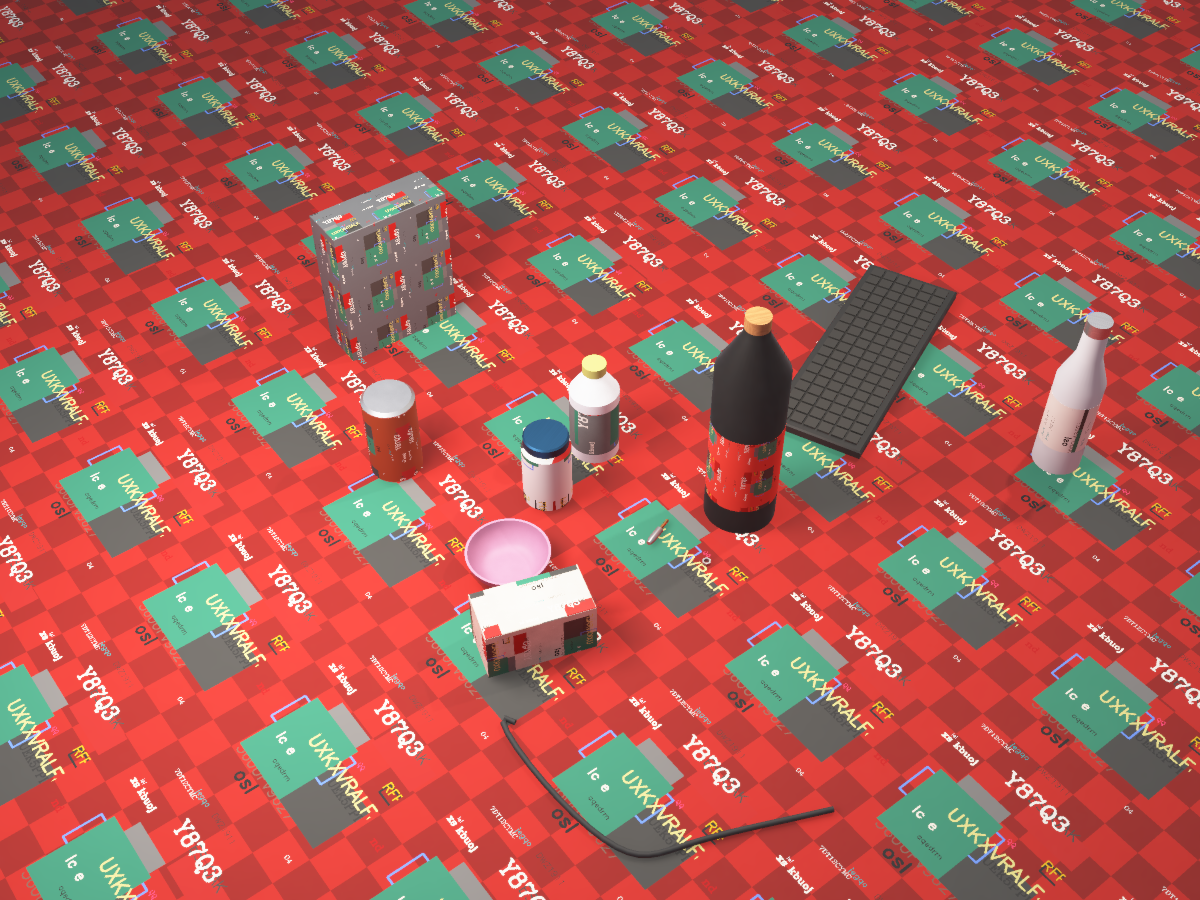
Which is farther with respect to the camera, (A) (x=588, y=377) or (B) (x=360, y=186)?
(B) (x=360, y=186)

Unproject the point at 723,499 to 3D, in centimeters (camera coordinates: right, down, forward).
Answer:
(14.7, 5.9, 174.7)

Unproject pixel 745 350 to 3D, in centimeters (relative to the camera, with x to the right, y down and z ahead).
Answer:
(15.8, -10.8, 160.0)

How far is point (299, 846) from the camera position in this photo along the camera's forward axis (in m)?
1.49

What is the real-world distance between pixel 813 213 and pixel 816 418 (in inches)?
17.82

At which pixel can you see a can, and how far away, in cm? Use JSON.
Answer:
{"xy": [392, 430], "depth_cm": 176.7}

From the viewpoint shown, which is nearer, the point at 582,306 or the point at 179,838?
the point at 179,838

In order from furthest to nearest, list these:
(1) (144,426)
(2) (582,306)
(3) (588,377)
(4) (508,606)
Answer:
(2) (582,306), (1) (144,426), (3) (588,377), (4) (508,606)

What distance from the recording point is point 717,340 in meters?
2.02

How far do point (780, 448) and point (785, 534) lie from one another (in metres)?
0.13

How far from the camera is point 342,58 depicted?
99.02 inches

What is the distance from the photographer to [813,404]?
1910mm

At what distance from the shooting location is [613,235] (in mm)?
2180

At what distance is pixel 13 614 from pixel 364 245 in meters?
0.61

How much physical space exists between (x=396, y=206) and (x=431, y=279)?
0.435 ft

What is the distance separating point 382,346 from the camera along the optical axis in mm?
2007

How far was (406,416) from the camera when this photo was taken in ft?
5.79

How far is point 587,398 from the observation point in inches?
70.37
